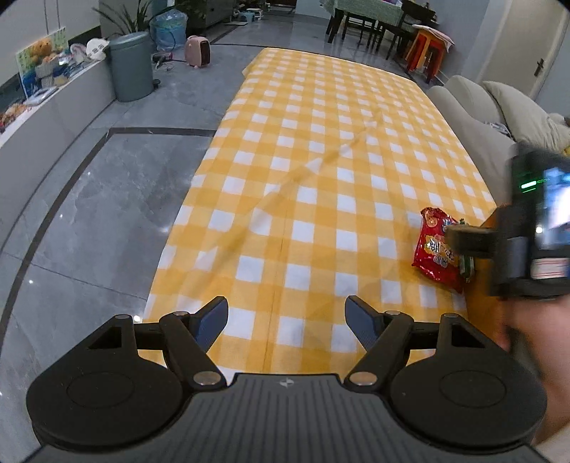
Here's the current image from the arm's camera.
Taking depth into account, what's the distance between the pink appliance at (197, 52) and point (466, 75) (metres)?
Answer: approximately 2.374 metres
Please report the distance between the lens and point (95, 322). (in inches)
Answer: approximately 22.3 inches
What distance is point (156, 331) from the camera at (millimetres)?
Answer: approximately 83 millimetres
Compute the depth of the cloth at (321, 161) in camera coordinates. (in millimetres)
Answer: approximately 404 millimetres
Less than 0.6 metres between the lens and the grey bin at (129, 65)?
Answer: no
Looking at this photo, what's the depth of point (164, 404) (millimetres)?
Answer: approximately 48 millimetres
